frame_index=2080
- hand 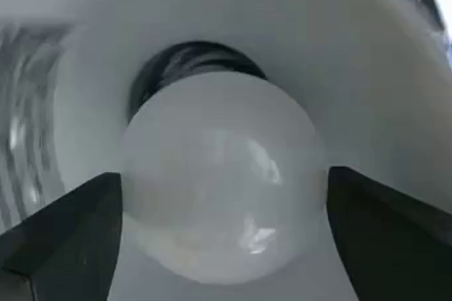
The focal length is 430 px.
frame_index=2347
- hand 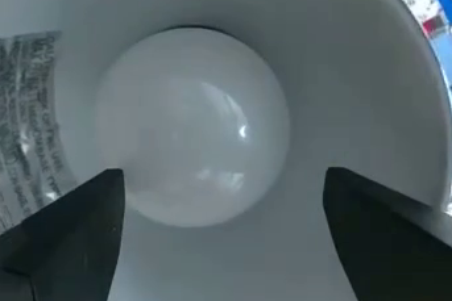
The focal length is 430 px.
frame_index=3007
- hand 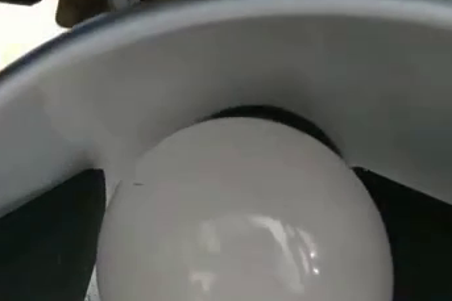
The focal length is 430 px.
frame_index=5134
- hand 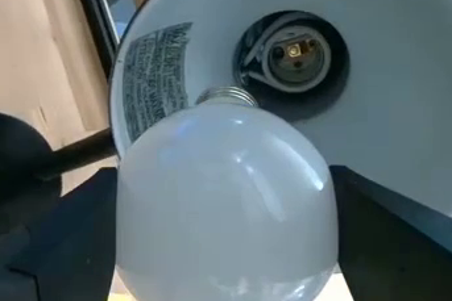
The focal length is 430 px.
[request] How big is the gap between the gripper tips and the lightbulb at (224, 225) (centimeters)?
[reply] ~2 centimetres
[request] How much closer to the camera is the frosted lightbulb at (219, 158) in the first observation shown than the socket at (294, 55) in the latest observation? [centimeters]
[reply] 11 centimetres
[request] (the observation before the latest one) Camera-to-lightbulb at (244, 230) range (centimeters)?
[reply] ~7 centimetres
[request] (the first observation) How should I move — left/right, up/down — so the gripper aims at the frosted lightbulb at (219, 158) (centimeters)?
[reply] left: 0 centimetres and up: 1 centimetre
